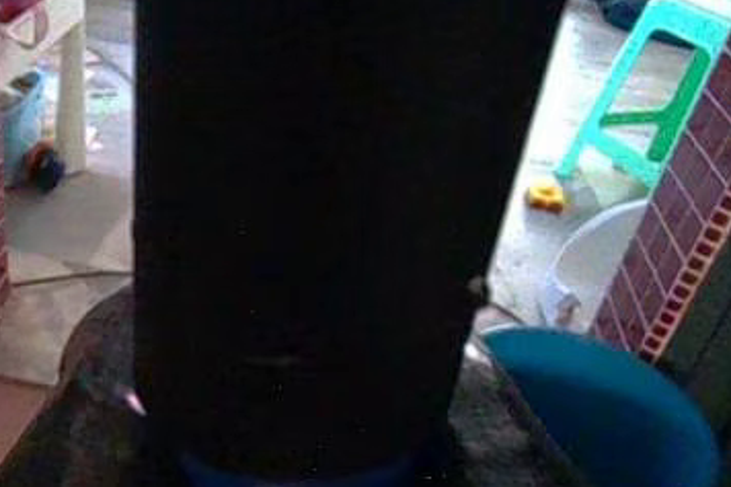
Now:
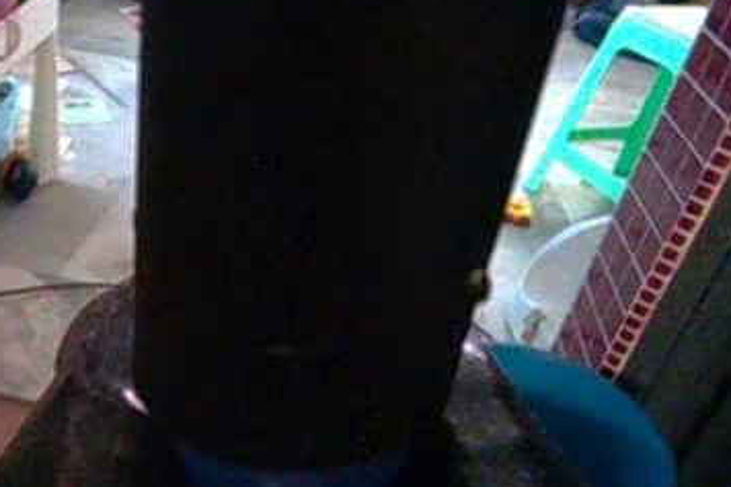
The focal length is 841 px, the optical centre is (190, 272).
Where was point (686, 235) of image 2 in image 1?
[730, 215]
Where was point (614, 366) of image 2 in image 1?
[654, 350]
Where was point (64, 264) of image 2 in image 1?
[92, 253]
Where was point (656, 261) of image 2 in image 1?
[697, 242]
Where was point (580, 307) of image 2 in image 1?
[616, 290]
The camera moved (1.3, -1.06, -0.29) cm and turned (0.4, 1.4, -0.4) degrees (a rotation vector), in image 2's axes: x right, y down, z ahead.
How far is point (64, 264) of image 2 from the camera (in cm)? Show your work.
Match in image 1: (92, 253)
Lens distortion: small
Without the rotation = (92, 253) rotated by (-0.4, -1.4, 0.4) degrees = (71, 258)
Shift in x = 71 - 64 = 7 px, too small to triangulate
Estimated depth ≈ 143.9 cm
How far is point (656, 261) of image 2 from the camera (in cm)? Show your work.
Match in image 1: (697, 242)
Lens distortion: small
Without the rotation = (697, 242) rotated by (-0.4, -1.4, 0.4) degrees = (669, 252)
Shift in x = 669 - 656 = 13 px
Pixels from centre = 669 - 190 = 479 px
Depth = (focal length × move right - pixels from centre × move ahead) / shift = (841 × 1.3 - 479 × (-0.29)) / 13 = (1093.3 - (-138.91)) / 13 = 1232.21 / 13 = 94.8 cm
